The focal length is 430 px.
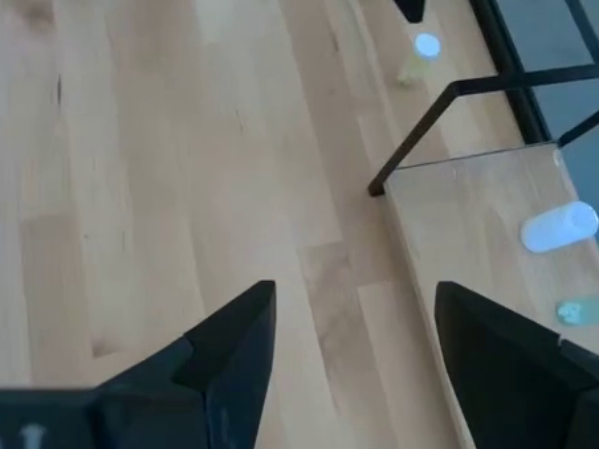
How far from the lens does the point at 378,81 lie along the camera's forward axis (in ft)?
1.578

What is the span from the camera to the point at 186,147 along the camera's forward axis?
16.66 inches

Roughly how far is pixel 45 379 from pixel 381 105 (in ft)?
1.337

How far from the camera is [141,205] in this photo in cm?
40.1

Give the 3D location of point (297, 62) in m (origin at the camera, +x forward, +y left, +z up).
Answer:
(0.471, 0.002, 0.176)

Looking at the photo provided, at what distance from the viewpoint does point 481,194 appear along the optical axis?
0.408 meters

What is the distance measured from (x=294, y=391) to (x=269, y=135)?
0.805ft

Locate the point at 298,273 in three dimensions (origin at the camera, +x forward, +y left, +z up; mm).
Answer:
(406, 0, -46)

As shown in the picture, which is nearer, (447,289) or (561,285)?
(447,289)

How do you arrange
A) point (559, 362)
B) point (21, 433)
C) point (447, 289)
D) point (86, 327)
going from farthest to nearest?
1. point (86, 327)
2. point (447, 289)
3. point (559, 362)
4. point (21, 433)

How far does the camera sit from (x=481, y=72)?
1.663 feet

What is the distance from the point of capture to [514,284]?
0.387 meters

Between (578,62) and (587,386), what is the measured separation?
2055 mm

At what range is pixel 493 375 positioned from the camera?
3.05 inches

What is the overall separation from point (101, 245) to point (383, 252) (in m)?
0.260

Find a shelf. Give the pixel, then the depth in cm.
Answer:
(473, 228), 39.7 cm

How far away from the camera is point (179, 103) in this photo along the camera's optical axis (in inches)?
17.12
